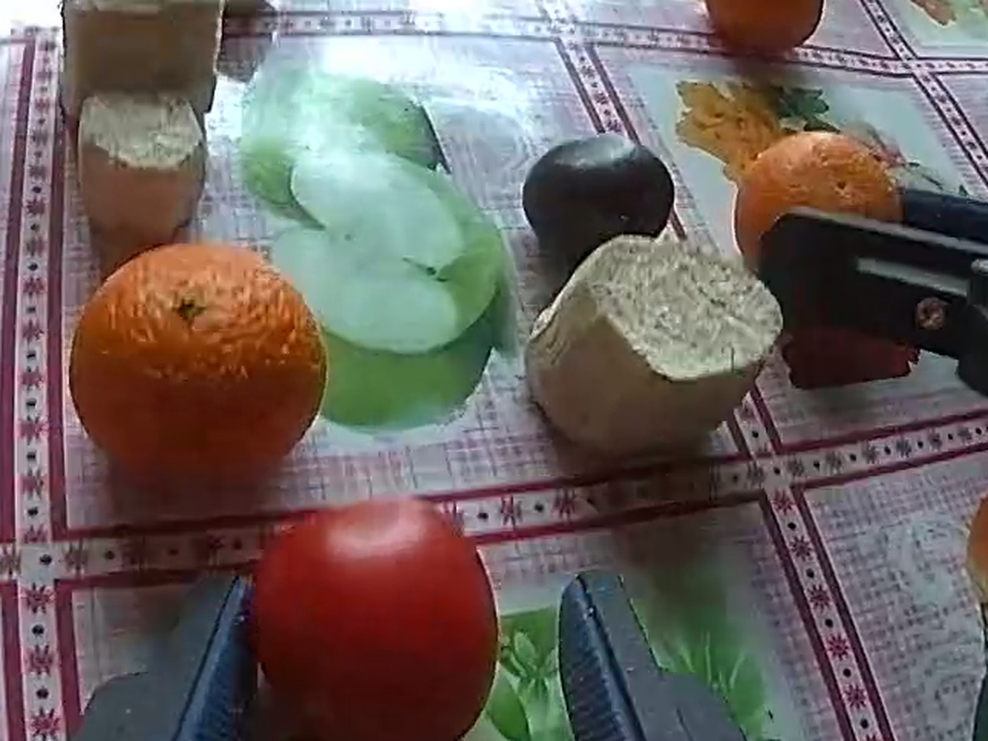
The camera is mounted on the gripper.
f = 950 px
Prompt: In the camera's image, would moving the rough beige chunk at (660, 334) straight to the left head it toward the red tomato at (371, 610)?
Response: Yes

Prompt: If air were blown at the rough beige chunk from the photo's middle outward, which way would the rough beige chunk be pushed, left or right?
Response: Right

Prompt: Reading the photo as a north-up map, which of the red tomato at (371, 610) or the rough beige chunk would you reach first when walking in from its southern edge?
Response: The red tomato

